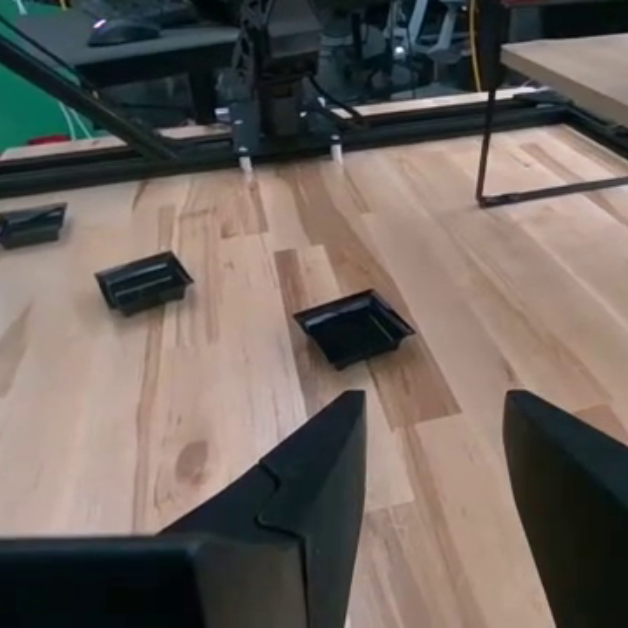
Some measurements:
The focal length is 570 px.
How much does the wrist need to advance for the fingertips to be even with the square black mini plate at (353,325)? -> ~10.3 inches
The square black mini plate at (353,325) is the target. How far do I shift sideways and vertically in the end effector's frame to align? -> left by 1.4 inches, down by 3.4 inches
